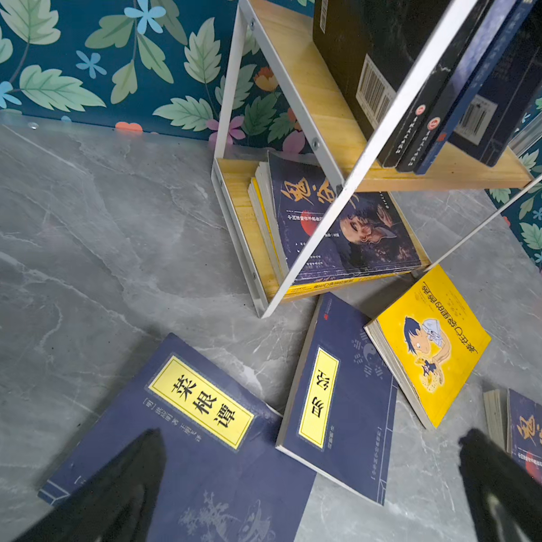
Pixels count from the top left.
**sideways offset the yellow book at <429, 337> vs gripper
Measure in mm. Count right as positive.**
166

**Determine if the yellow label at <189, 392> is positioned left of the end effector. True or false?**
True

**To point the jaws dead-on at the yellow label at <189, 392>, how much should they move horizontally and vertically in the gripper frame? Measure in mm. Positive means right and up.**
-108, -119

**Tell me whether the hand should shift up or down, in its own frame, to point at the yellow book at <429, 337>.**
down

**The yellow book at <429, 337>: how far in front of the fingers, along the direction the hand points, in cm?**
28.0

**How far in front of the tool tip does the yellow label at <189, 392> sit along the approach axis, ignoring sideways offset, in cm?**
13.5

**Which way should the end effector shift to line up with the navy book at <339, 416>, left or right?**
right

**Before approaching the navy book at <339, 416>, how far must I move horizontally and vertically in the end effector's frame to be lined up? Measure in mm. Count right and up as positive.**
29, -180

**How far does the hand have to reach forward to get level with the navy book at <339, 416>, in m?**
0.160

